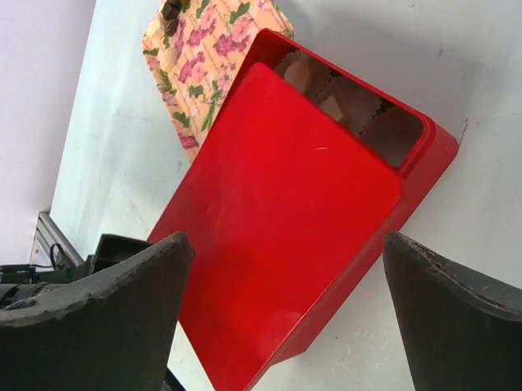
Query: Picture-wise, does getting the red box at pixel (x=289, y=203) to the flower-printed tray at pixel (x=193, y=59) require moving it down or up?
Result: up
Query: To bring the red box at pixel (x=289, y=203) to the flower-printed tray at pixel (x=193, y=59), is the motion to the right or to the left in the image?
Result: left
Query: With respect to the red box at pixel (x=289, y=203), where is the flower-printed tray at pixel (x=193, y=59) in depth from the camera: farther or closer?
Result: farther
